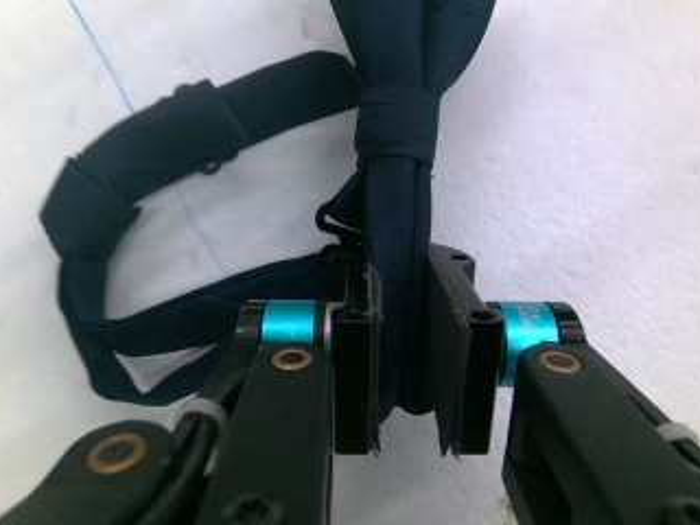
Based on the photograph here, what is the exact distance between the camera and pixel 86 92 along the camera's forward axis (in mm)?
136

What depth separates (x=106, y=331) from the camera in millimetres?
99

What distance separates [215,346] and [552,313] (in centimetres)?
6.8

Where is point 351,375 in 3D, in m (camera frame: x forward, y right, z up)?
(0.078, 0.000, -0.018)

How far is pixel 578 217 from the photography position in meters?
0.124

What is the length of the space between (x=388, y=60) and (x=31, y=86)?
112 mm

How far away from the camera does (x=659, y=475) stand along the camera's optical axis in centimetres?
5.0

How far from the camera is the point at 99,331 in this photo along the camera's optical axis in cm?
9.9

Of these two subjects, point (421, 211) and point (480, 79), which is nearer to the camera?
point (421, 211)

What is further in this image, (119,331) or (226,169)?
(226,169)

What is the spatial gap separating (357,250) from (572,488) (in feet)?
0.186

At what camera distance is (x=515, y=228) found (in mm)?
124

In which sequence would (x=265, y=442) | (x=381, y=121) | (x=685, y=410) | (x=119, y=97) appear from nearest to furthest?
(x=265, y=442) < (x=381, y=121) < (x=685, y=410) < (x=119, y=97)

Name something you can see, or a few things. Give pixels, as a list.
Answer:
- unlabelled navy bow tie (397, 187)

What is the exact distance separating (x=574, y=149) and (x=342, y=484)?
0.347 ft

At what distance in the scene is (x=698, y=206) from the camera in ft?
0.406

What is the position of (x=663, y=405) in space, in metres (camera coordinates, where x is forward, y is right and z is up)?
(0.115, 0.077, -0.035)

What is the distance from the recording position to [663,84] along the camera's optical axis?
13.0 cm
